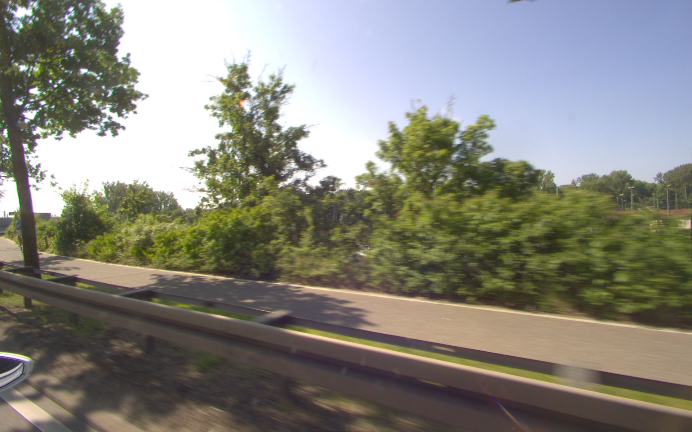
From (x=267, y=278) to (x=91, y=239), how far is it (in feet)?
37.7

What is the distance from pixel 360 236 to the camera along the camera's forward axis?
8214 millimetres

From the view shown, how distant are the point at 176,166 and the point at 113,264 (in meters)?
3.78

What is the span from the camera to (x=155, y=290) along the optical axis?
23.8 feet

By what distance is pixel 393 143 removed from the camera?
858 cm

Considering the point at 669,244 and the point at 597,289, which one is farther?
the point at 669,244

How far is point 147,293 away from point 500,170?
27.0 ft

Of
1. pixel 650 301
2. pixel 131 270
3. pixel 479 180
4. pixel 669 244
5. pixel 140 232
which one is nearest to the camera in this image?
pixel 650 301

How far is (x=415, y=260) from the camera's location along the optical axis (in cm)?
609

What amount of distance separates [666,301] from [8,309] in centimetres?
944

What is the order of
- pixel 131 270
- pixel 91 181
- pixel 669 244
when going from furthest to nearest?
pixel 91 181 > pixel 131 270 > pixel 669 244

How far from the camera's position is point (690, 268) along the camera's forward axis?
14.8 feet

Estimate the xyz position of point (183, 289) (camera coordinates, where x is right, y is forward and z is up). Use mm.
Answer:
(-3335, 7236, -1313)

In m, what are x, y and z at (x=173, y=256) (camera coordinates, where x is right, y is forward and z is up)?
(-5.13, 10.52, -0.98)

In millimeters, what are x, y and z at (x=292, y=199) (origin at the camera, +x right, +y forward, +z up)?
(-1399, 9198, 574)

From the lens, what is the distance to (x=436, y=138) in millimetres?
8047

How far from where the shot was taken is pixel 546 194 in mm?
6792

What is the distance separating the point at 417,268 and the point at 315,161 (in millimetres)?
6886

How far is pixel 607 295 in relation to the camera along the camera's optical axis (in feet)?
14.8

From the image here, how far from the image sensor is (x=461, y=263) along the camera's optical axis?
18.6ft

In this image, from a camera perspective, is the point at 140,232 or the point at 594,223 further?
the point at 140,232

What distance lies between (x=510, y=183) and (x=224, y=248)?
7018 millimetres

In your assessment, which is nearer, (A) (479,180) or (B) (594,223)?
(B) (594,223)
